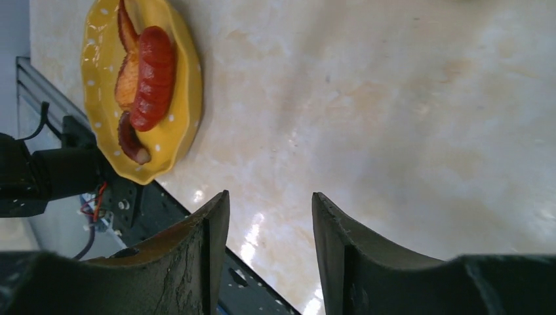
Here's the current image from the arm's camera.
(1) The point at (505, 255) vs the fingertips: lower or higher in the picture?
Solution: Lower.
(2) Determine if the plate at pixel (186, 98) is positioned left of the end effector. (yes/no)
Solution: Yes.
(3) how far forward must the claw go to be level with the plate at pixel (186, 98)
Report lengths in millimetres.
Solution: 110 millimetres.
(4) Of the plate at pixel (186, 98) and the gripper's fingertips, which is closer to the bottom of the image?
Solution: The gripper's fingertips.
